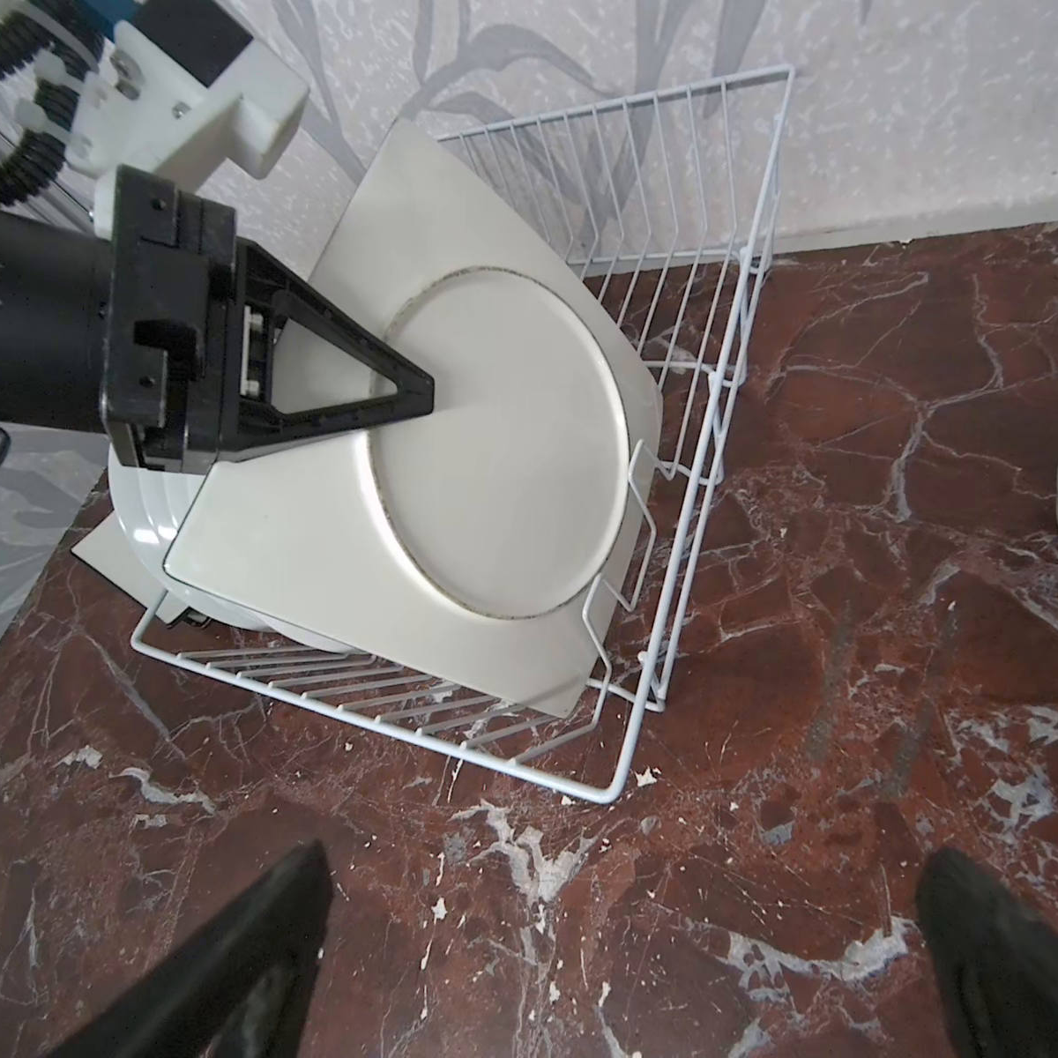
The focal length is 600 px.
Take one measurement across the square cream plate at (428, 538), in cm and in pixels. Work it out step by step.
Real span: about 21.0 cm
Opposite edges: (360, 647), (562, 261)
Span in the image = sqrt((562 - 360)^2 + (647 - 261)^2) = 436 px
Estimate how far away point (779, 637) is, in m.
0.36
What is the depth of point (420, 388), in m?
0.24
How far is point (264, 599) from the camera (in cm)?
21.3
